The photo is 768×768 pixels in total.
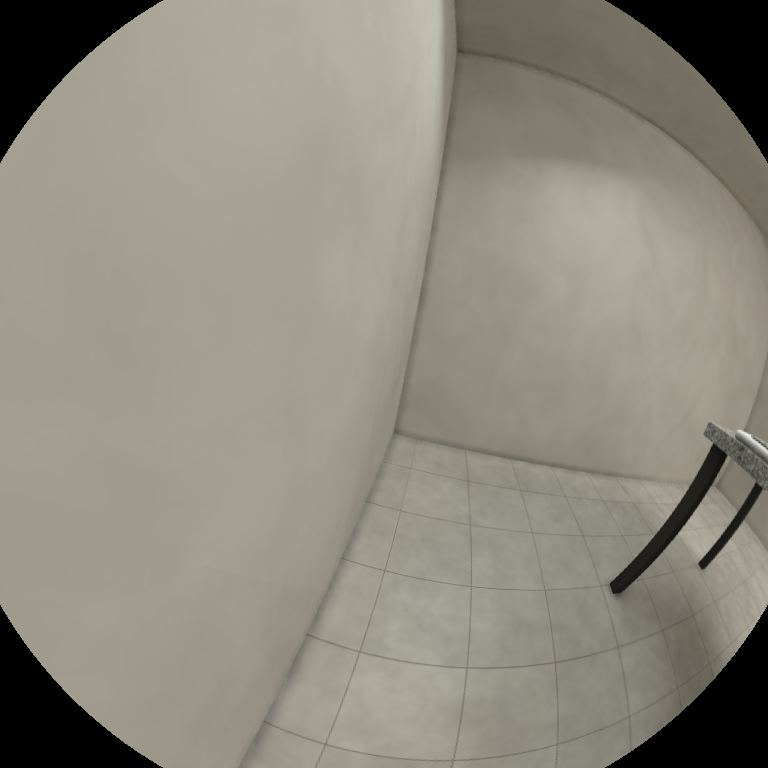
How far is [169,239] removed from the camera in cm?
8.3

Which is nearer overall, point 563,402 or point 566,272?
point 566,272

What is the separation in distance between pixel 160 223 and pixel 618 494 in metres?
2.07

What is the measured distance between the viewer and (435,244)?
119.3cm

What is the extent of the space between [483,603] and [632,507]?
1.27 metres

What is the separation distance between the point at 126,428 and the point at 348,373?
0.35m

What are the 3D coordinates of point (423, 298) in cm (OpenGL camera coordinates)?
(20.0, 43.3, -129.6)

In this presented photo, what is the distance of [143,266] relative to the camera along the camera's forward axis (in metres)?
0.07

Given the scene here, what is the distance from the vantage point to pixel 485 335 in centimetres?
128.3

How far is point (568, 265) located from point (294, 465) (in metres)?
1.49

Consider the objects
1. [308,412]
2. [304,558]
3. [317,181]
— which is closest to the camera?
[317,181]

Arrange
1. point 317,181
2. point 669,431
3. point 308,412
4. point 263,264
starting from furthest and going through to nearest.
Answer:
point 669,431 → point 308,412 → point 317,181 → point 263,264

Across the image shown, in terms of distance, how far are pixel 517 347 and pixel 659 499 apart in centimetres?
164.1

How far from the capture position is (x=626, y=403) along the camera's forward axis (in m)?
1.17

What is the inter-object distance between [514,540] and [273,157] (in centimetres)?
125.1

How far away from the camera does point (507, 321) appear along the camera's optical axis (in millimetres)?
1234

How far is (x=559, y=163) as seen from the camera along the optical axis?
862 millimetres

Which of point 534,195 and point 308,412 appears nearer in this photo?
point 308,412

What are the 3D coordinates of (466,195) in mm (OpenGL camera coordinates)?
(416, 950, -1069)

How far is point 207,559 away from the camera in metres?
0.14

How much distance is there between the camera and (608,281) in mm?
1012

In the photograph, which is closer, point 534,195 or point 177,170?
point 177,170

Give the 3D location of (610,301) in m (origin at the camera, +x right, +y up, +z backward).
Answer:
(1.241, 0.452, -1.043)
